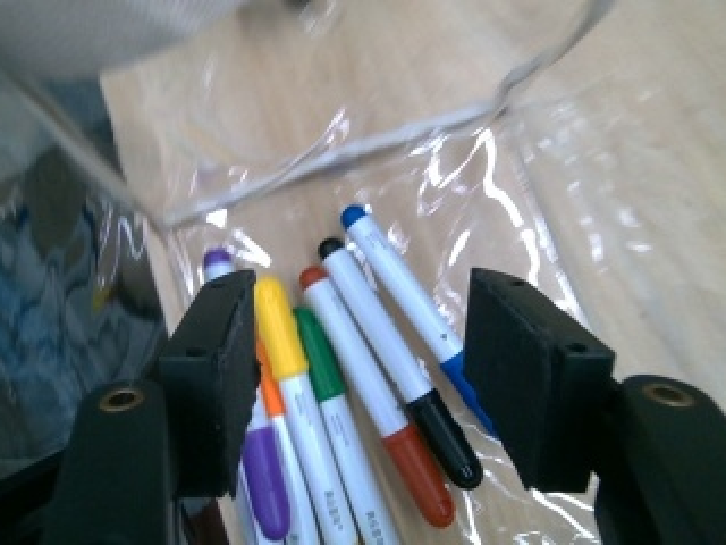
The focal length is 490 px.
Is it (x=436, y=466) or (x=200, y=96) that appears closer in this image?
(x=436, y=466)

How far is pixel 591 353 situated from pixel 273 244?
0.207m

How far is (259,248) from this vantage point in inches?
10.21

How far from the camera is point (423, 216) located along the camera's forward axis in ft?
0.880

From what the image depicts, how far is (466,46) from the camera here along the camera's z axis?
0.292 m

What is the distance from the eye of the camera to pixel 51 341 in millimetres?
280

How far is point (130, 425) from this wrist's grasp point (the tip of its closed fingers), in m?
0.062

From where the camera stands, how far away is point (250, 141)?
0.890 ft

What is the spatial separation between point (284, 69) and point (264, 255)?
0.366 ft

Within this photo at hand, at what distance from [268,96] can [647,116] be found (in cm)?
21.2

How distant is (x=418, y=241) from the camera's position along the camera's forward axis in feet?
0.870

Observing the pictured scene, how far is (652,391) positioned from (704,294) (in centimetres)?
23.9

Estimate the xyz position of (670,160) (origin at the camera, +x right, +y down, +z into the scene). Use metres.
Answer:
(0.166, -0.061, 0.282)

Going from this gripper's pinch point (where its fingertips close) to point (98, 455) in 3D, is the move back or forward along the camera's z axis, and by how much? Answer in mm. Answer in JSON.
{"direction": "back", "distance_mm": 59}

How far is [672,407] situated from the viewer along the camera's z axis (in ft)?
0.221

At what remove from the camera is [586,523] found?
0.242m

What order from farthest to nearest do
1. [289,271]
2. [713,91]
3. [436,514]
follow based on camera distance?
[713,91] → [289,271] → [436,514]

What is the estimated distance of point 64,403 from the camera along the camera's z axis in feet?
0.866

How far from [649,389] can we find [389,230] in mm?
200

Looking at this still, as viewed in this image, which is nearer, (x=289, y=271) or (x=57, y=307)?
(x=289, y=271)

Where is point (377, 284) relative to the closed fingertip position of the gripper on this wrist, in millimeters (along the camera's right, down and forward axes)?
(8, 0, 143)

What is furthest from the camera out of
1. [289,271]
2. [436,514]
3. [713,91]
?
[713,91]

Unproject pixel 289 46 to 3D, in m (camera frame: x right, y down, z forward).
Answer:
(-0.044, -0.133, 0.286)

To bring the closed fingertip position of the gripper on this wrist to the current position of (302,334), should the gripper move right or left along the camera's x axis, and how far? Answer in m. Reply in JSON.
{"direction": "left", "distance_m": 0.029}

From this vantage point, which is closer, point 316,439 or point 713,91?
point 316,439

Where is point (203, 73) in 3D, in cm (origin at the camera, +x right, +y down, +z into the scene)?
(-9.3, -11.6, 27.9)

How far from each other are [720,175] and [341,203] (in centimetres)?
20.4
